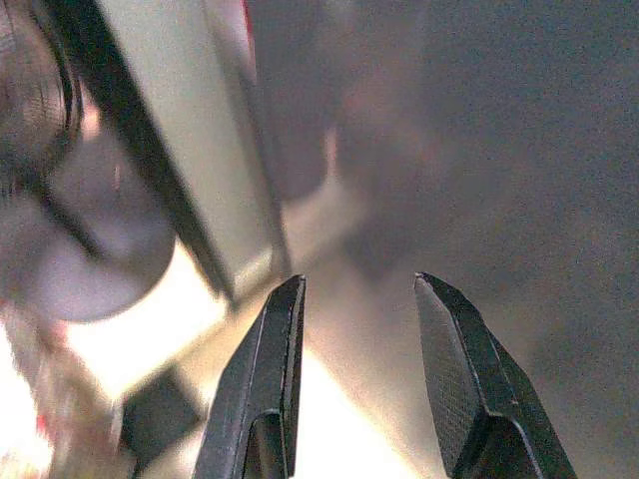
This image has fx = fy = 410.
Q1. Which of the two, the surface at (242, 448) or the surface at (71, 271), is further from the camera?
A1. The surface at (71, 271).

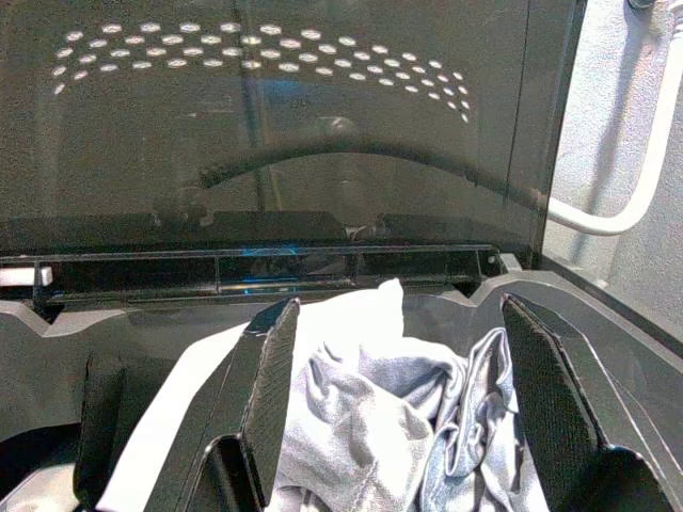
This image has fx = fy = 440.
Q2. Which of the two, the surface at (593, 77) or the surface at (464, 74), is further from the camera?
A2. The surface at (593, 77).

